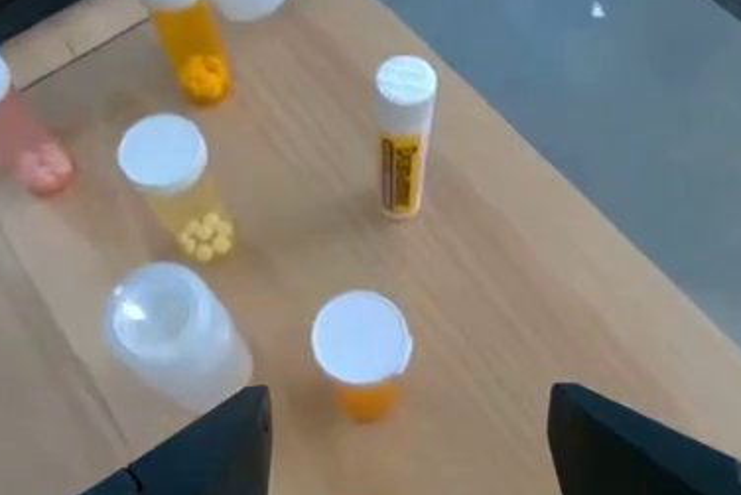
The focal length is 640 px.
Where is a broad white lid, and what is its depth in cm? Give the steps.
Location: (361, 340)
Opposite edges: (313, 353), (405, 323)
Span in the image = sqrt((405 - 313)**2 + (353 - 323)**2) = 97 px
Actual span ~ 2.6 cm
Depth = focal length * actual span / span in the image = 640 * 2.6 / 97 = 17.2 cm
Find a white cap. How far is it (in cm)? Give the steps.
Location: (164, 144)
Opposite edges: (119, 154), (205, 154)
Span in the image = 205 - 119 = 86 px
Actual span ~ 2.6 cm
Depth = focal length * actual span / span in the image = 640 * 2.6 / 86 = 19.3 cm
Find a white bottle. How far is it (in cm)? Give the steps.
Location: (174, 338)
Opposite edges: (140, 376), (217, 300)
Span in the image = sqrt((217 - 140)**2 + (376 - 300)**2) = 108 px
Actual span ~ 3.2 cm
Depth = focal length * actual span / span in the image = 640 * 3.2 / 108 = 19.0 cm
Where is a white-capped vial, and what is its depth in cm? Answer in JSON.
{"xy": [406, 81], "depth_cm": 19.0}
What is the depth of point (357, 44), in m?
0.287
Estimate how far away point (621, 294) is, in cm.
23.9
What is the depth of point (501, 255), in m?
0.247
